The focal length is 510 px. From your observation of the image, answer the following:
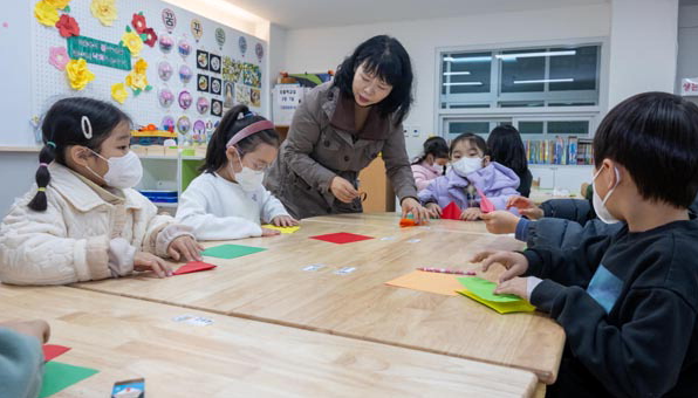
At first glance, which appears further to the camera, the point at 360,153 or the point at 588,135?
the point at 588,135

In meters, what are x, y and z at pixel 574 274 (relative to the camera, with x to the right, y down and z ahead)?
(0.49, 0.16, 1.10)

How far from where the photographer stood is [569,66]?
17.9 ft

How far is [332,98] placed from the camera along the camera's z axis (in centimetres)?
204

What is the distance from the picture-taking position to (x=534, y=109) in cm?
553

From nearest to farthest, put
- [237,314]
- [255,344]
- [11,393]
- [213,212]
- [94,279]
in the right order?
1. [11,393]
2. [255,344]
3. [237,314]
4. [94,279]
5. [213,212]

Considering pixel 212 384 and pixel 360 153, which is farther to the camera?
pixel 360 153

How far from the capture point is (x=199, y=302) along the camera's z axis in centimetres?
89

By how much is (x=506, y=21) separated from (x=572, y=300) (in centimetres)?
529

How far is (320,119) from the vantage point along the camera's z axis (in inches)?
80.4

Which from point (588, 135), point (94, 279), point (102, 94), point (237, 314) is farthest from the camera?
point (588, 135)

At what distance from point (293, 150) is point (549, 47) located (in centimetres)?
432

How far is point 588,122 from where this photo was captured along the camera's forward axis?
5412mm

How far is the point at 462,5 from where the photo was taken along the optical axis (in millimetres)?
5236

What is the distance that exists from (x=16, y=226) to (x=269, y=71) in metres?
5.42

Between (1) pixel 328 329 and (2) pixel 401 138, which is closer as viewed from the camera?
(1) pixel 328 329

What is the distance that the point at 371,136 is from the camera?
6.93 feet

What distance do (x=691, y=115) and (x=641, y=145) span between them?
3.6 inches

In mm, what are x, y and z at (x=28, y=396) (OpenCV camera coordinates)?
(-316, 195, 503)

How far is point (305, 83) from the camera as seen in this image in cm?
600

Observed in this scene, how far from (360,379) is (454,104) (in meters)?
5.58

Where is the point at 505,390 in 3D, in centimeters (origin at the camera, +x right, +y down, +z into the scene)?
(17, 21, 56)

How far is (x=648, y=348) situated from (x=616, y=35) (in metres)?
4.94
